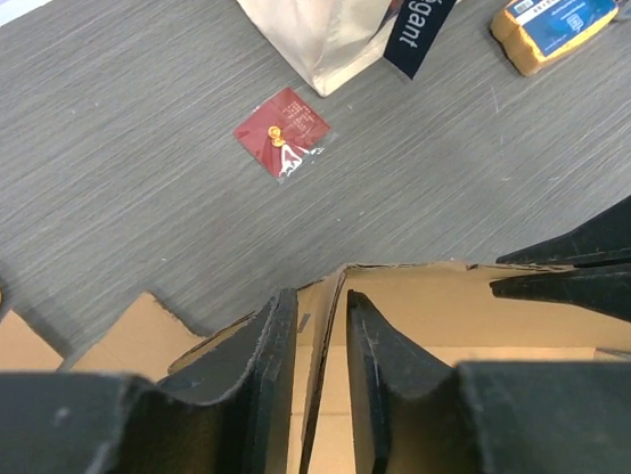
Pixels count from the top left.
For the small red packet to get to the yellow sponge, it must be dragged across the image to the right.
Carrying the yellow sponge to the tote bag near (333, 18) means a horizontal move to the left in the frame.
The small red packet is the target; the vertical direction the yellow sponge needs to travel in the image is down.
